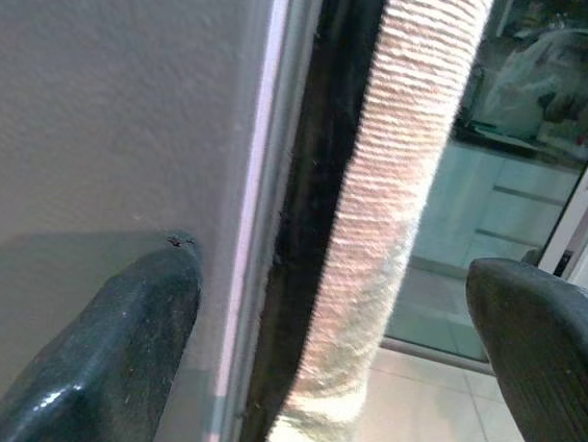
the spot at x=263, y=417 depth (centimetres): 11.4
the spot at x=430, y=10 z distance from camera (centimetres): 7.4
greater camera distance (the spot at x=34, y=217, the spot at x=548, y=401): spot at x=34, y=217
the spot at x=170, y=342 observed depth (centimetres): 8.8
